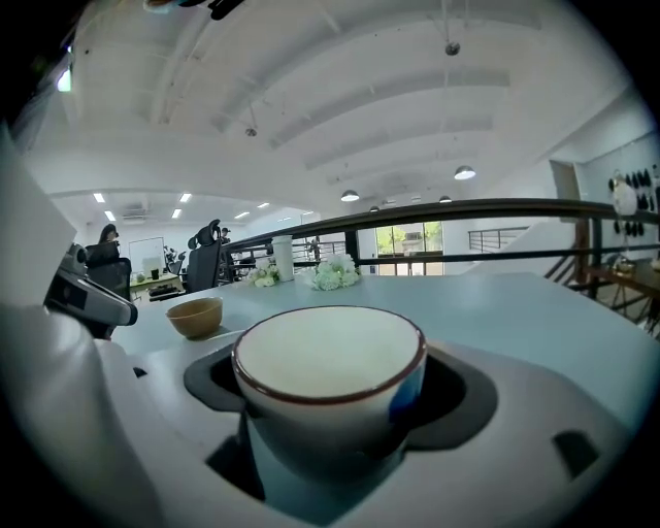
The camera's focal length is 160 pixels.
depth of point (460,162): 3.4 meters
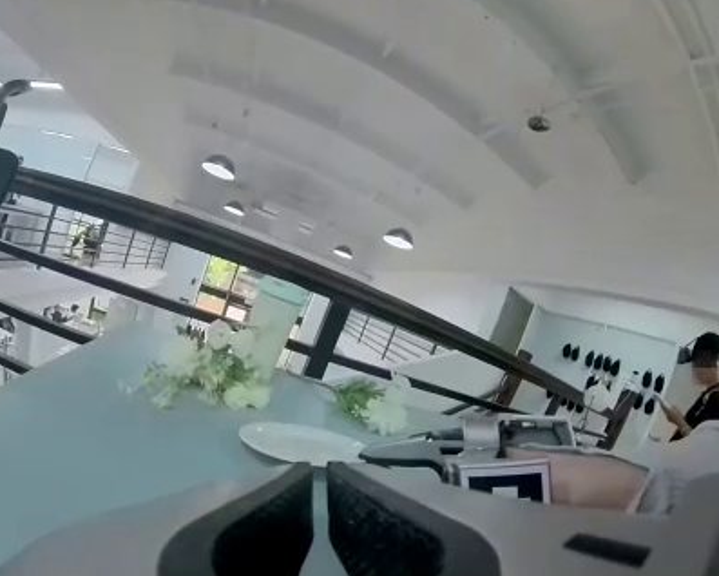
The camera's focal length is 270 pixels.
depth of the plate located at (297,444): 0.3 meters
